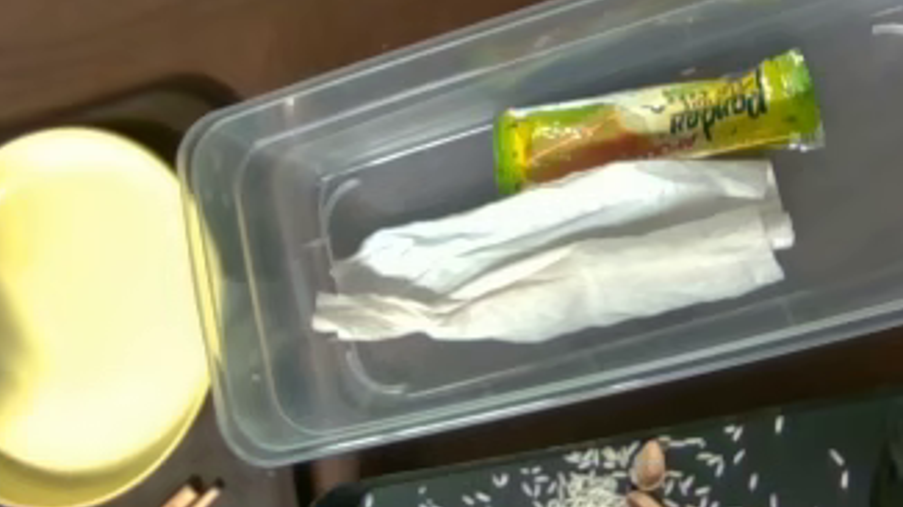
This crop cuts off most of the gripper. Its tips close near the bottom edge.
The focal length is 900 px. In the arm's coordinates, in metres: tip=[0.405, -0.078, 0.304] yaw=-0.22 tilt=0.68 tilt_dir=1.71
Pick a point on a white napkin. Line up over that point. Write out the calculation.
White napkin: pixel (638, 239)
Where the gripper would land: (609, 378)
Gap right in the picture ≈ 0.014 m
Gap up in the picture ≈ 0.054 m
Picture right, in the arm's axes = (cos(yaw), sin(yaw)) = (cos(-0.22), sin(-0.22)) = (0.976, -0.218)
Picture up, in the arm's axes = (-sin(yaw), cos(yaw)) = (0.218, 0.976)
Move = gap right × picture right + gap up × picture up = 0.014 × (0.976, -0.218) + 0.054 × (0.218, 0.976) = (0.025, 0.050) m
Goal = tip + move = (0.405, -0.078) + (0.025, 0.050) = (0.430, -0.028) m
Distance to move = √(0.025² + 0.050²) = 0.056 m
Lined up before the move (within 0.02 m)? 0.056 ≥ 0.02, so no
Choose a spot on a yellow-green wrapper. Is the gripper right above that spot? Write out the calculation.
Yellow-green wrapper: pixel (749, 109)
Where the gripper would land: (609, 378)
Gap right in the picture ≈ 0.059 m
Gap up in the picture ≈ 0.107 m
Picture right, in the arm's axes = (cos(yaw), sin(yaw)) = (cos(-0.22), sin(-0.22)) = (0.976, -0.218)
Picture up, in the arm's axes = (-sin(yaw), cos(yaw)) = (0.218, 0.976)
Move = gap right × picture right + gap up × picture up = 0.059 × (0.976, -0.218) + 0.107 × (0.218, 0.976) = (0.081, 0.092) m
Goal = tip + move = (0.405, -0.078) + (0.081, 0.092) = (0.486, 0.014) m
Distance to move = √(0.081² + 0.092²) = 0.123 m
Lined up (within 0.02 m)? 0.123 ≥ 0.02, so no
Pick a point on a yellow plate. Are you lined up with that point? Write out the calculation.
Yellow plate: pixel (48, 314)
Where the gripper would land: (609, 378)
Gap right in the picture ≈ -0.283 m
Gap up in the picture ≈ 0.025 m
Picture right, in the arm's axes = (cos(yaw), sin(yaw)) = (cos(-0.22), sin(-0.22)) = (0.976, -0.218)
Picture up, in the arm's axes = (-sin(yaw), cos(yaw)) = (0.218, 0.976)
Move = gap right × picture right + gap up × picture up = -0.283 × (0.976, -0.218) + 0.025 × (0.218, 0.976) = (-0.271, 0.086) m
Goal = tip + move = (0.405, -0.078) + (-0.271, 0.086) = (0.134, 0.008) m
Distance to move = √((-0.271)² + 0.086²) = 0.284 m
Lined up (within 0.02 m)? 0.284 ≥ 0.02, so no
